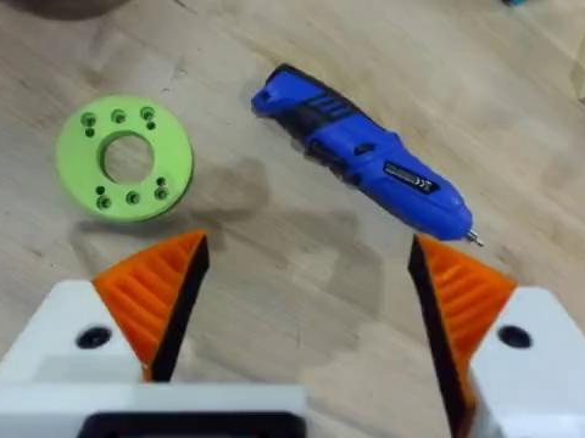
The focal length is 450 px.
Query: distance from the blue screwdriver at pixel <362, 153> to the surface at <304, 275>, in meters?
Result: Roughly 0.108 meters.
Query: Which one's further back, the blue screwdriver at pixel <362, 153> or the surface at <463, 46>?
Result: The surface at <463, 46>.
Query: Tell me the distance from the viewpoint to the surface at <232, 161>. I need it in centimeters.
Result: Roughly 34.5 centimeters.
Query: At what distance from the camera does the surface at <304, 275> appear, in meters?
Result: Roughly 0.360 meters.
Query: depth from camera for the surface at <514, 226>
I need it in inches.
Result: Roughly 16.2 inches.
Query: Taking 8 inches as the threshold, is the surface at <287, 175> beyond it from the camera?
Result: Yes.
